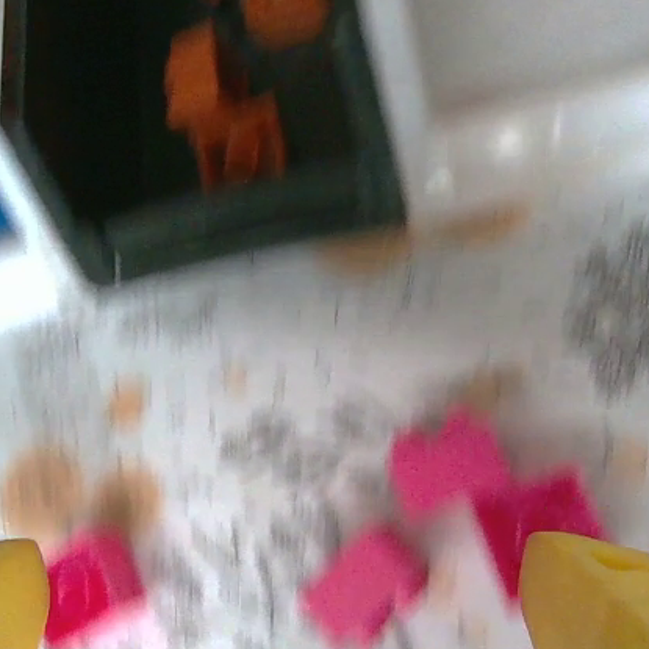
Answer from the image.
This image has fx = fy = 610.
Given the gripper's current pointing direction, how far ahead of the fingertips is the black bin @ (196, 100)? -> 17.6 cm
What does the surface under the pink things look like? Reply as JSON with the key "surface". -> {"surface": "white with a grey and tan pattern"}
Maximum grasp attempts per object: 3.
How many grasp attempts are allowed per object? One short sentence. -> Up to 3 grasp attempts are allowed per object.
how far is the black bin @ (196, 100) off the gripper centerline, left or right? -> left 3.0 cm
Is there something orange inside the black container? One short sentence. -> Yes, there is something orange inside it.
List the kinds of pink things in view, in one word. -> Blocks
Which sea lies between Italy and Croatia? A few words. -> The Adriatic Sea
